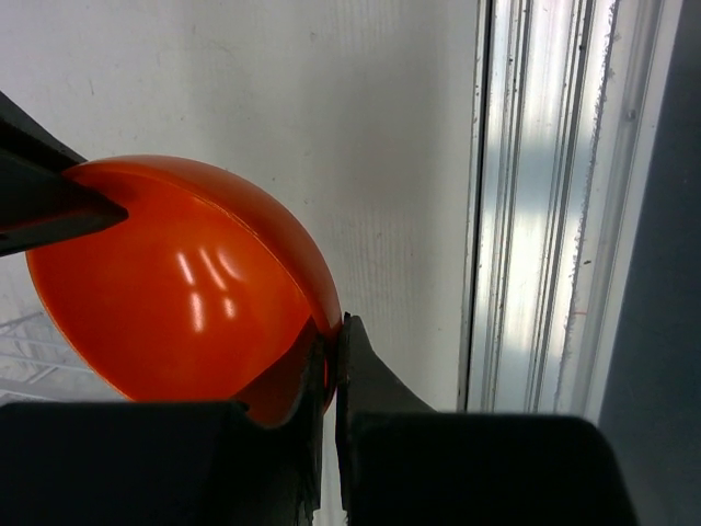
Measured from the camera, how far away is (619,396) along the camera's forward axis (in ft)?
0.950

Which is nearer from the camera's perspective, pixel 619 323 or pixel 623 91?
pixel 623 91

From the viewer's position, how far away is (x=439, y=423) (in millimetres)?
34

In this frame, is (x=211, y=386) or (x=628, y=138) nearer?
(x=211, y=386)

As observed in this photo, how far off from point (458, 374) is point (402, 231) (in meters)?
0.117

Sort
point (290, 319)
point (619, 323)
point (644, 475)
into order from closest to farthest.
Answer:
point (290, 319) → point (619, 323) → point (644, 475)

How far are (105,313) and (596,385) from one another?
11.64 inches

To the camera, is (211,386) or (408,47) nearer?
(211,386)

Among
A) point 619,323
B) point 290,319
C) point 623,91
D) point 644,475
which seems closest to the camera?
point 290,319

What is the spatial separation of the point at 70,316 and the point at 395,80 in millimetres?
209

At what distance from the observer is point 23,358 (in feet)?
1.435

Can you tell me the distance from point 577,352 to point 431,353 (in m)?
0.099

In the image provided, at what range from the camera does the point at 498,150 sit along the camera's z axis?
253 millimetres

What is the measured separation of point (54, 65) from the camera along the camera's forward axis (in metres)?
0.312

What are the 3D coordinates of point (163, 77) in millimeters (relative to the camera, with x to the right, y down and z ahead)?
(-134, -131, 294)

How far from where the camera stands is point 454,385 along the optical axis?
324mm

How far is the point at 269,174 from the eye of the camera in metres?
0.300

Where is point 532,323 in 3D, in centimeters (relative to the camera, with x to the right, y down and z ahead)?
(11.8, 3.9, 28.6)

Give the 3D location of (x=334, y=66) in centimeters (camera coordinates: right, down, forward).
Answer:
(-1.4, -12.4, 26.2)

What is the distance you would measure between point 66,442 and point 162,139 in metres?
0.322

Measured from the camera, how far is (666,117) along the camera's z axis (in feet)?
0.736

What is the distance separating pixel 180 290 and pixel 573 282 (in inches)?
9.04

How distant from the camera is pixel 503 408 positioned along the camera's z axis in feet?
1.036
